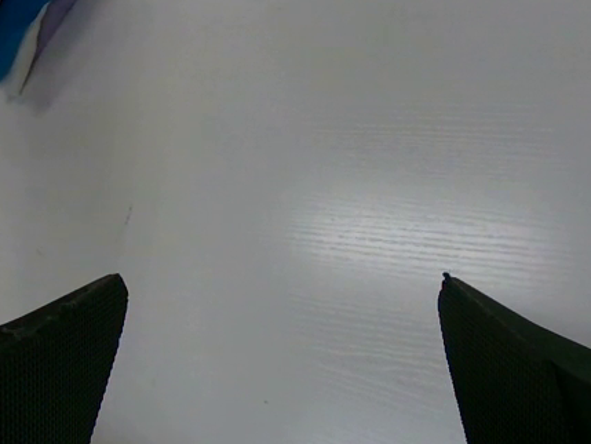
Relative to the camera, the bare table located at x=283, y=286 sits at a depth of 42.2 centimeters.
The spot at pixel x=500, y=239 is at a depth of 33.7 centimeters.
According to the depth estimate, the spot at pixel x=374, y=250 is 38.3 centimeters from the camera.
